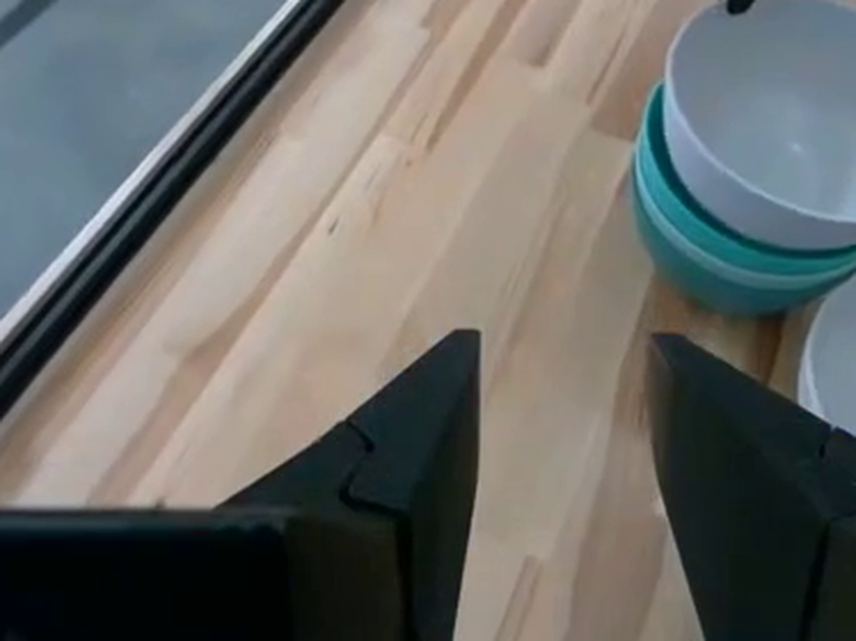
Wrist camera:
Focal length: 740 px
How far does the arm still need to advance before the fingertips are even with the teal bowl located at (728, 248) (centimeters)? Just the number. -> 27
How far does the arm still need to advance before the fingertips are even with the white bowl located at (815, 117) (centimeters)? Just the number. -> 33
Lateral offset direction of the white bowl located at (815, 117) relative to the TCP: left or right? -> right
